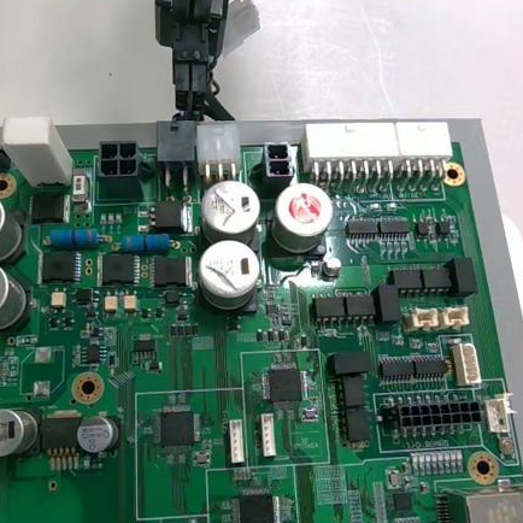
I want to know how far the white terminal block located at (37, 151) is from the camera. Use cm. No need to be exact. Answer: 14 centimeters
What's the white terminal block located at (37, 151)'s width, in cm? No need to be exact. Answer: 2 centimeters
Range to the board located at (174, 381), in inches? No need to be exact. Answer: 6 inches
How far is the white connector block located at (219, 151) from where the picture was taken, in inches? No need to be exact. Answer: 6 inches
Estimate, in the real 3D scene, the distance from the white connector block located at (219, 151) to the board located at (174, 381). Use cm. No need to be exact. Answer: 8 centimeters
